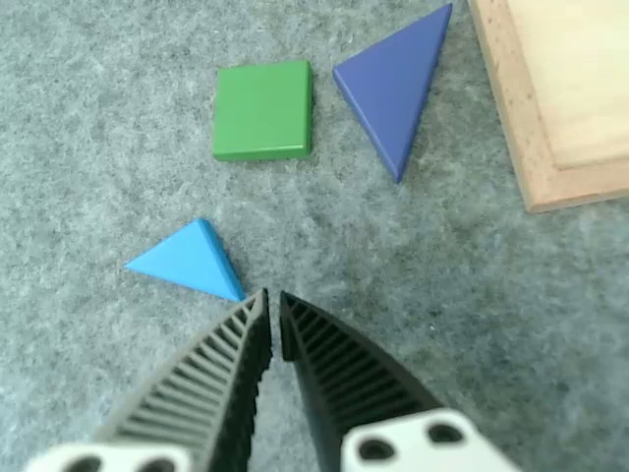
Query: Would a hand coming straight in from the left edge of the frame pass the green square's horizontal position before reaching the dark blue triangle at (383, 83)'s?
Result: Yes
Query: If you nudge a selection box from the green square to the dark blue triangle at (383, 83) on this image using arrow keys, do you press left or right?
Result: Right
Query: A person stands in front of the camera, facing it. Which of their hands, right or left, is nearer to the light blue triangle at (191, 258)?
Result: Right
Query: A crop window starts centred on the image; to bring it closer to the light blue triangle at (191, 258), should it slide left or right?
Result: Left
